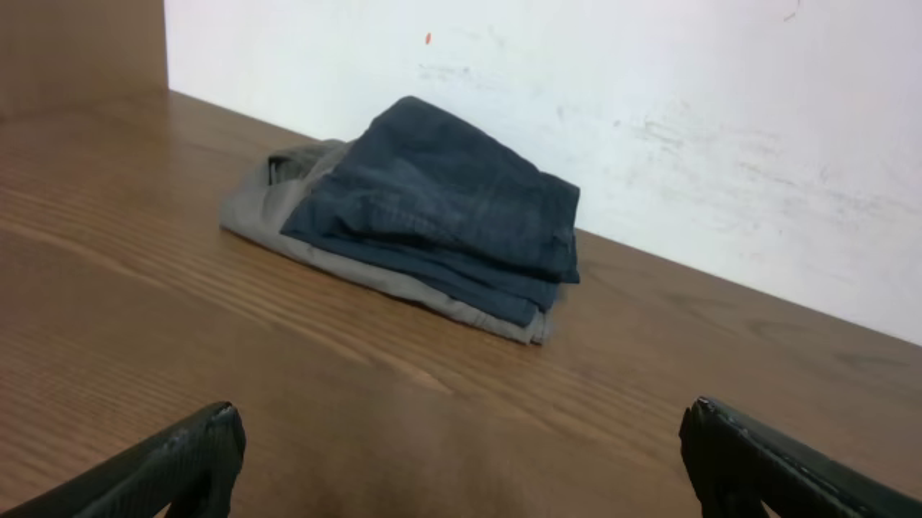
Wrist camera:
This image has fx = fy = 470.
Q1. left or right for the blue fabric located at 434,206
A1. To reach the blue fabric located at 434,206, the hand has to go left.

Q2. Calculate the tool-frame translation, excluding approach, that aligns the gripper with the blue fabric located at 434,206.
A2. Aligning the claw with the blue fabric located at 434,206 in the gripper's own frame takes 2.5 centimetres to the left and 6.1 centimetres down.

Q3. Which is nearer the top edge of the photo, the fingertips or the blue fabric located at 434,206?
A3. The blue fabric located at 434,206 is nearer the top of the photo than the fingertips.

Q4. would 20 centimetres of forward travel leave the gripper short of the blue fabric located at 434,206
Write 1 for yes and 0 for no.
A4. 1

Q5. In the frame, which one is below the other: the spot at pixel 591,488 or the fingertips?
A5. The spot at pixel 591,488 appears below the fingertips in the frame.

